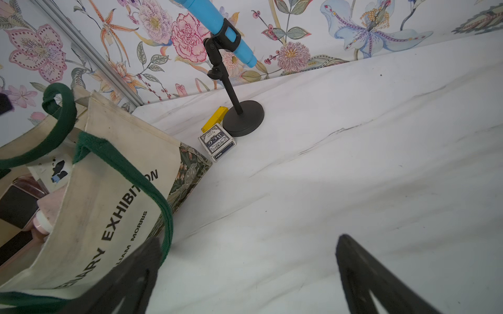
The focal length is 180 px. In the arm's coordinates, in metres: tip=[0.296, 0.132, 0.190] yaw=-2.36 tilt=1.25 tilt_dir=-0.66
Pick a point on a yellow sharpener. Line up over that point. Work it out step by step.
Yellow sharpener: at (217, 117)
Where the gripper would land: (299, 295)
Error right in the picture ≈ -0.142 m
Error up in the picture ≈ 0.366 m
Picture right, in the arm's axes = (cos(yaw), sin(yaw)) = (cos(-2.36), sin(-2.36)) = (-0.710, -0.704)
Picture up, in the arm's axes = (-sin(yaw), cos(yaw)) = (0.704, -0.710)
Move = error right · picture right + error up · picture up = -0.142 · (-0.710, -0.704) + 0.366 · (0.704, -0.710) = (0.358, -0.160) m
Goal = tip + move = (0.296, 0.132) + (0.358, -0.160) = (0.654, -0.028) m
Distance to move = √(0.358² + (-0.160)²) = 0.392 m
Lined up already (within 0.02 m)? 0.392 ≥ 0.02, so no
